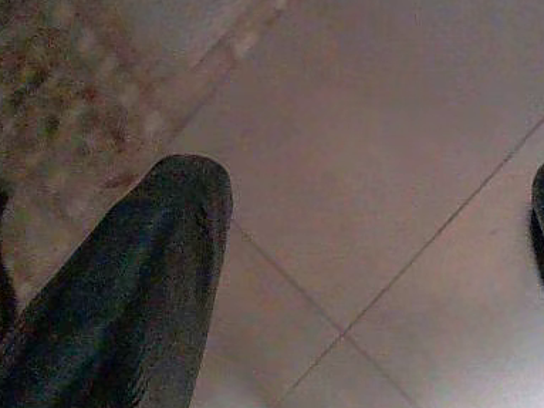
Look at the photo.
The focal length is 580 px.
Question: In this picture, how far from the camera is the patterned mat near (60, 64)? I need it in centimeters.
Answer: 80.0cm

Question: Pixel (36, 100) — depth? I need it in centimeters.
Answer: 82.5cm

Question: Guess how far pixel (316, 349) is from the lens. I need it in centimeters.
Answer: 69.7cm

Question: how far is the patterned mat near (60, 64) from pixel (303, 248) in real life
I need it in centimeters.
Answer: 41.4cm

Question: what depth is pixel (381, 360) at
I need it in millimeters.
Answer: 666mm

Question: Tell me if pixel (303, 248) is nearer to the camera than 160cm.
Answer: yep

